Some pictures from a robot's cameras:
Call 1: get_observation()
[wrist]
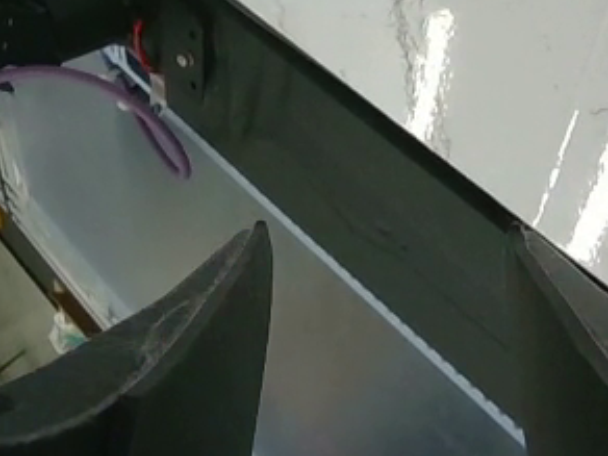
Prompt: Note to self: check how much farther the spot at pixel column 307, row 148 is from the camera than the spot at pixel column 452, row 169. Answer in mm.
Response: 81 millimeters

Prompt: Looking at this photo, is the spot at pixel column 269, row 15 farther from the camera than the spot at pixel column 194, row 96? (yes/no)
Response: no

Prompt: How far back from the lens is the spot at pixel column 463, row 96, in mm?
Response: 361 millimeters

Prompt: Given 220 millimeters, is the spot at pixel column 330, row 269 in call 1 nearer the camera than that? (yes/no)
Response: no

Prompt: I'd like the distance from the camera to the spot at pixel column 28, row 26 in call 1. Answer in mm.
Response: 490 millimeters

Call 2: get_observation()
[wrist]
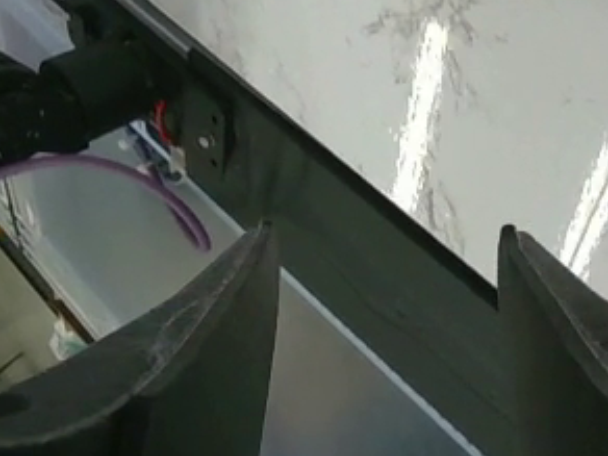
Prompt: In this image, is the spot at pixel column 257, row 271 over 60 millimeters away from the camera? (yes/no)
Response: yes

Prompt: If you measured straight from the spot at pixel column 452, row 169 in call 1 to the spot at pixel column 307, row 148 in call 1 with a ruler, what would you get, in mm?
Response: 109 millimeters

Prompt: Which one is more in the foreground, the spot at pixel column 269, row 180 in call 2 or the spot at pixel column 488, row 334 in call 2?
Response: the spot at pixel column 488, row 334 in call 2

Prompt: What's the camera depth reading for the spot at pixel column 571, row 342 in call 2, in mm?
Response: 91 millimeters

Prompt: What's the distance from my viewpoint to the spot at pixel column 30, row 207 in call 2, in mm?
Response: 1005 millimeters

